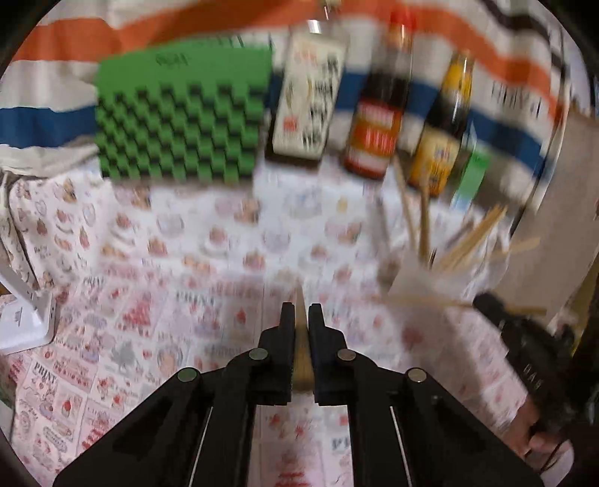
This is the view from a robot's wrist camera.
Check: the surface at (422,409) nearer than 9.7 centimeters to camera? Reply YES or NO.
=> YES
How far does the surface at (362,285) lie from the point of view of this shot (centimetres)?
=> 35.2 centimeters
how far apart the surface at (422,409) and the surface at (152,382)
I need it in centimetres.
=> 22.6 centimeters
